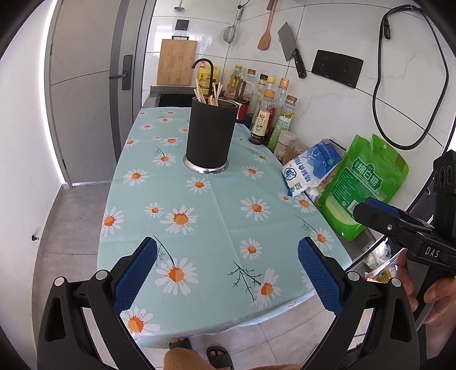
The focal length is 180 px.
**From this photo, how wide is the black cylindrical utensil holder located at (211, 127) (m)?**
0.101

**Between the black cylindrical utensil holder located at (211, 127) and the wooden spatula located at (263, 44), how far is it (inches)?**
25.2

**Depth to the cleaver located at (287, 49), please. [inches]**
19.0

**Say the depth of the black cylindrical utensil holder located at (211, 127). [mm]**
358

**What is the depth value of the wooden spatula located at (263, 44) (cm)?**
60.5

